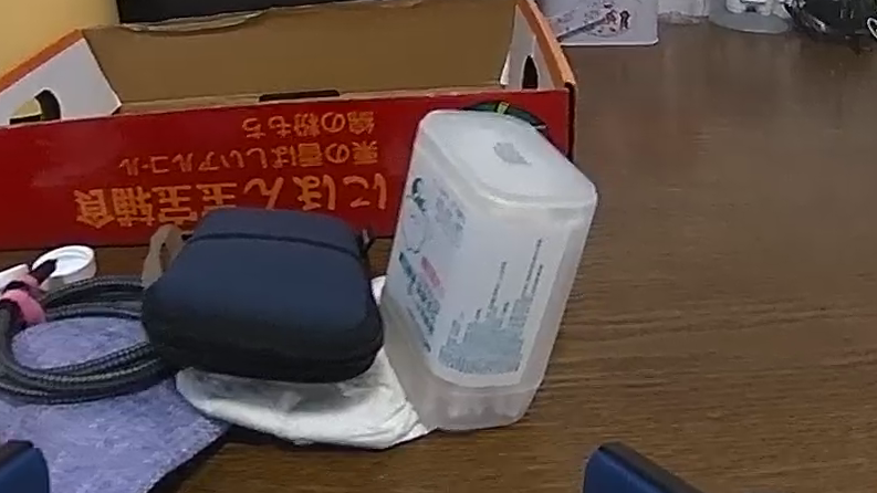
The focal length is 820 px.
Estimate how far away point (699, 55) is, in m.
0.625
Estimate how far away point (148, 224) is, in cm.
40.0
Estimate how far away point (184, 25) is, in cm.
57.9
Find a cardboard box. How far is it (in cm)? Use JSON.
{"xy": [117, 133], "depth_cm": 37.5}
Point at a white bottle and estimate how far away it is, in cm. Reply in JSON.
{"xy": [492, 218], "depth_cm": 22.2}
